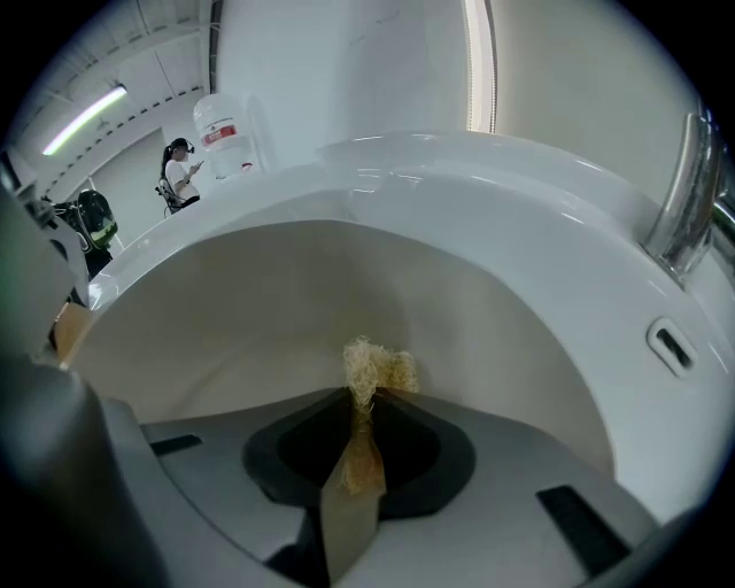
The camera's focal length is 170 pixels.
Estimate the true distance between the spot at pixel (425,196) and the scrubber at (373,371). About 13 cm, straight-line.
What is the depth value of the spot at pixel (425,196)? Roughly 11 cm.
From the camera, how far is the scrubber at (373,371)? Somewhere near 11 cm.
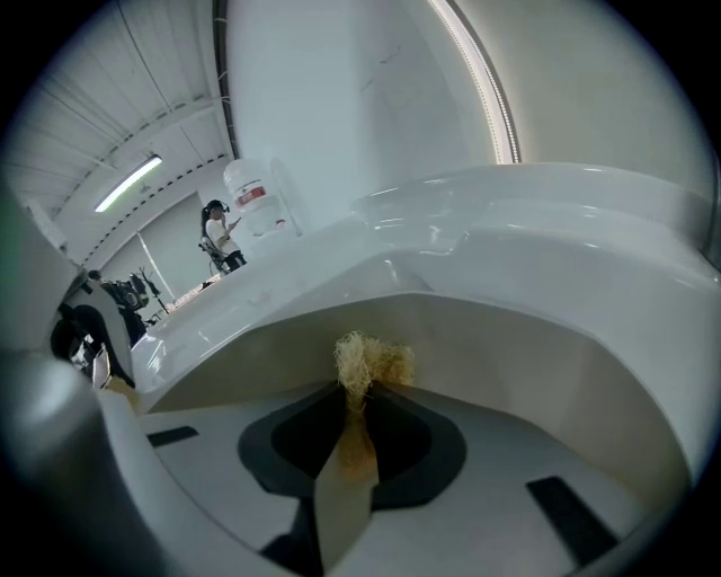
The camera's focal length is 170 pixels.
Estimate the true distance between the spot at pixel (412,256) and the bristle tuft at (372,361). About 9 cm, straight-line.
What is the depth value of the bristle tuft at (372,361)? Roughly 11 cm.
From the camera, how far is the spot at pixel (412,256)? Somewhere near 15 cm.
